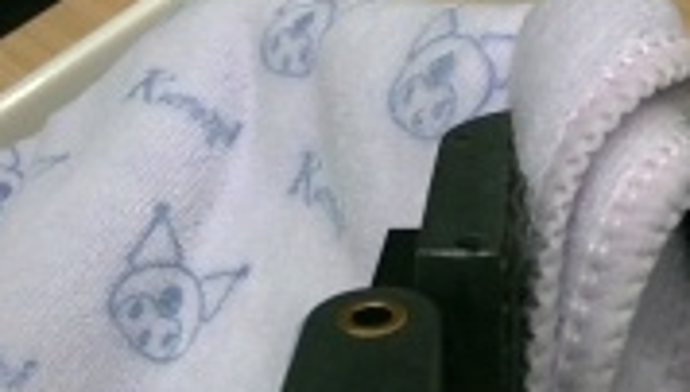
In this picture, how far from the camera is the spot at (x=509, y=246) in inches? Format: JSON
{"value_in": 3.1}

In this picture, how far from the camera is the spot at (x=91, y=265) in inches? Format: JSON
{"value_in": 6.4}

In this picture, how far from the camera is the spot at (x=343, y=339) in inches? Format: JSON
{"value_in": 2.8}

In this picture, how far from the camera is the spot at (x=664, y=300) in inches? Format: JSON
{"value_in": 3.4}

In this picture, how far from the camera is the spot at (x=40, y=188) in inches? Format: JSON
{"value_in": 7.1}

